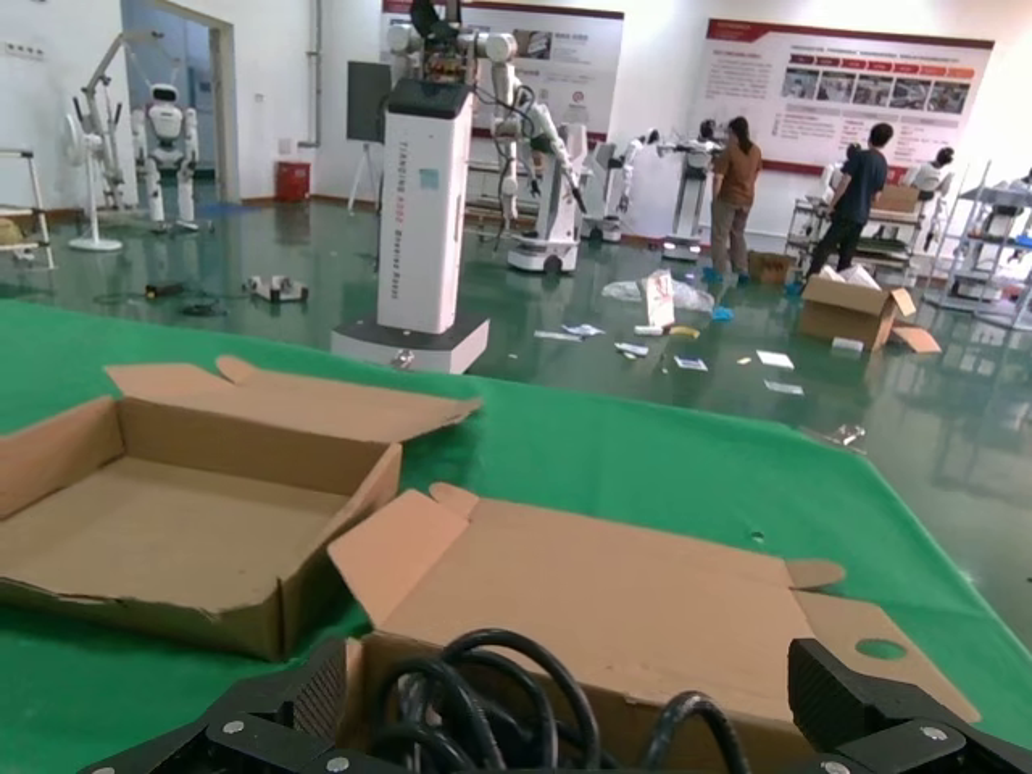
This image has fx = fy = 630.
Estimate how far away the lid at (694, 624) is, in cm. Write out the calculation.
Actual size ≈ 34.0 cm
Edges: (331, 555), (938, 671)
Size in pixels = √((938 - 331)² + (671 - 555)²) = 618 px
Depth = focal length × actual size / size in pixels = 630 × 34.0 / 618 = 34.7 cm
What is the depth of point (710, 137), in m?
6.373
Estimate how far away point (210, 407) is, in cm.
52.7
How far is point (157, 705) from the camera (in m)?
0.303
